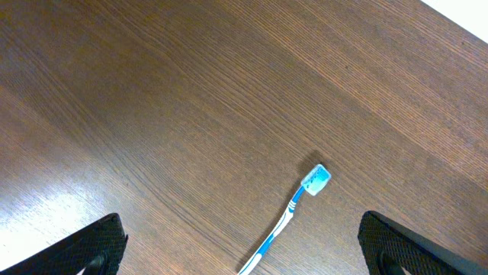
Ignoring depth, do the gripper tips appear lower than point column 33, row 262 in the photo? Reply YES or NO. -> NO.
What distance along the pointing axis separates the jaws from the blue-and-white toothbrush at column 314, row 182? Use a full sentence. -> Depth-wise, along the approach, the blue-and-white toothbrush at column 314, row 182 lies in front of the fingers by 0.186 meters.
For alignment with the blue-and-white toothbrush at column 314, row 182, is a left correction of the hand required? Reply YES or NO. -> NO
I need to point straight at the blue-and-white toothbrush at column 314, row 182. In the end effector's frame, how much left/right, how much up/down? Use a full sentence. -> To center the blue-and-white toothbrush at column 314, row 182 on the tool axis, the gripper moves 0.089 meters to the right and 0.116 meters down.
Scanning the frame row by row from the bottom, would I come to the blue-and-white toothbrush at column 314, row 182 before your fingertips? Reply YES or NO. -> NO.
